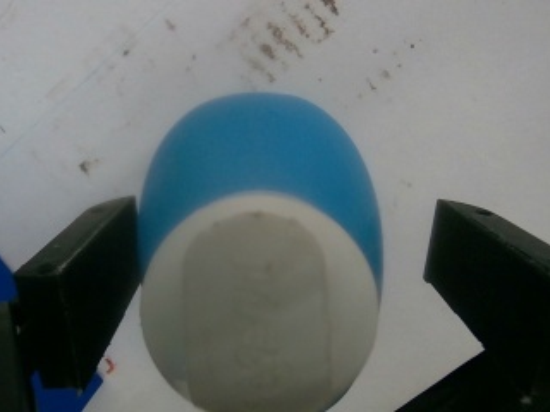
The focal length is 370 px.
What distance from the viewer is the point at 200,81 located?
22.4cm

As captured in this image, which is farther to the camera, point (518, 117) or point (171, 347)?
point (518, 117)

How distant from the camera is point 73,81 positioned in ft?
0.721

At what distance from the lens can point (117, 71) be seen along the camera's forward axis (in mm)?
220

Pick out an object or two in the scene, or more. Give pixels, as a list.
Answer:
- bottle (262,249)

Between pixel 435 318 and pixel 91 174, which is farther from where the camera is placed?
pixel 435 318

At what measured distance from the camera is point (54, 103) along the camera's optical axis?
0.725 ft

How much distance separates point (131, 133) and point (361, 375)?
21.8 cm

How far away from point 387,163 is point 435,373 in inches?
5.67

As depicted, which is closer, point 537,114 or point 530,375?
point 530,375

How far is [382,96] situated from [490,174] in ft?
0.273

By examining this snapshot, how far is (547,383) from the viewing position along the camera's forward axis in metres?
0.073

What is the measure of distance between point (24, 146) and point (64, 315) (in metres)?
0.206

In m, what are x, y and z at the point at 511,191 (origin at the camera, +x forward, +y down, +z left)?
(0.242, -0.009, -0.146)

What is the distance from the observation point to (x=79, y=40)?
21.7 cm

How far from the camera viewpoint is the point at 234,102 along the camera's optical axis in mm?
218

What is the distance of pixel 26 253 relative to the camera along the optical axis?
232mm

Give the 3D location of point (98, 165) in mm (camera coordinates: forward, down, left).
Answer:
(227, -26, 112)
